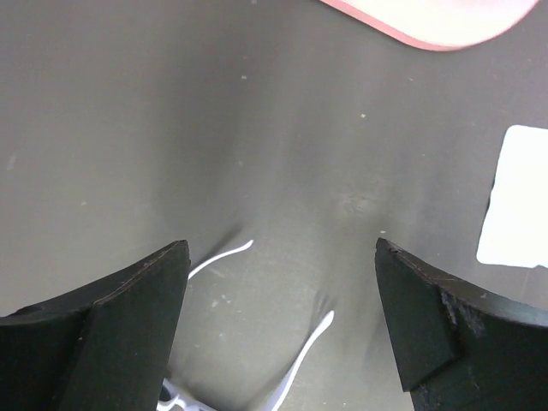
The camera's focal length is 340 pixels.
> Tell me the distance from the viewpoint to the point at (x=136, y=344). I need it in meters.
0.097 m
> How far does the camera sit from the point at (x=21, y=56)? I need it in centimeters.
24.6 cm
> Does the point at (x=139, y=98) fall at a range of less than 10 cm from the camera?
no
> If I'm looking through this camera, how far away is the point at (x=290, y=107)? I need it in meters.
0.278 m
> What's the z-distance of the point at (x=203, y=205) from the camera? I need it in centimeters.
28.4 cm
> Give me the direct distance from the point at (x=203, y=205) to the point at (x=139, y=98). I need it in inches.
3.9 in
